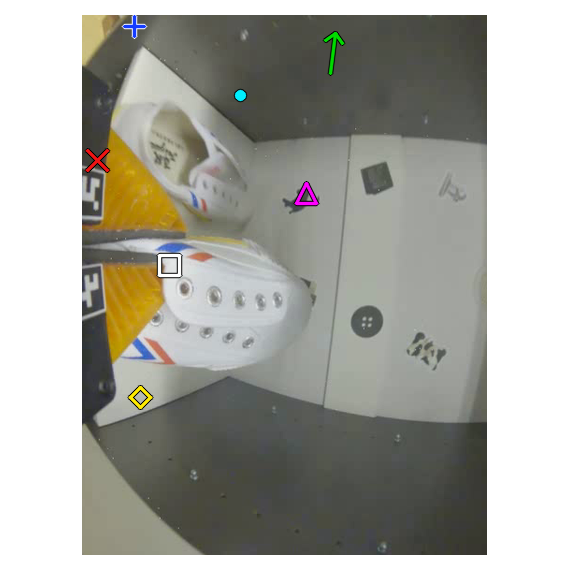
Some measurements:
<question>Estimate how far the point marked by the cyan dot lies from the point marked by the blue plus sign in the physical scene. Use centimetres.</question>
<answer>15.4</answer>
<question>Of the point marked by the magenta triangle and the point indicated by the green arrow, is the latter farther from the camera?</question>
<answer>No</answer>
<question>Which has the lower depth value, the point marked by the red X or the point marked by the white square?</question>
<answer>point marked by the red X</answer>
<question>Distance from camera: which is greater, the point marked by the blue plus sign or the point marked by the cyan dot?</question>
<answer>point marked by the cyan dot</answer>
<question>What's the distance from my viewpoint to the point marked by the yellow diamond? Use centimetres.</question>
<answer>27.0</answer>
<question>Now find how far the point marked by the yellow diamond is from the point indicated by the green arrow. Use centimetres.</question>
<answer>39.2</answer>
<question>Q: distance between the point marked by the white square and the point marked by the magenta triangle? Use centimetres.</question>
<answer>26.4</answer>
